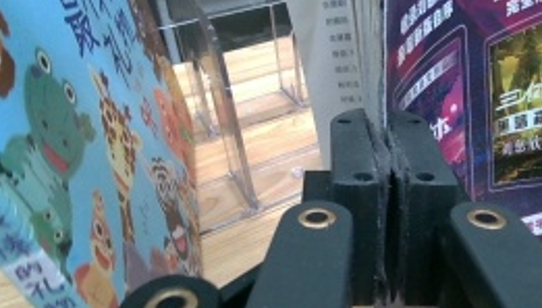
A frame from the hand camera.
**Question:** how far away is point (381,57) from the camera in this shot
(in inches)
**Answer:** Estimated at 3.8in.

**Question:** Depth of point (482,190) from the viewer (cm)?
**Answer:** About 14.6cm.

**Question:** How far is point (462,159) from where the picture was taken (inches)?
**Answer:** The camera is 5.6in from point (462,159).

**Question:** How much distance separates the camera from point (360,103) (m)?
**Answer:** Looks like 0.118m.

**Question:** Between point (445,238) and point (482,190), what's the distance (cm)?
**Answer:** About 8.6cm apart.

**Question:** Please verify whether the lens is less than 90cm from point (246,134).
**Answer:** yep

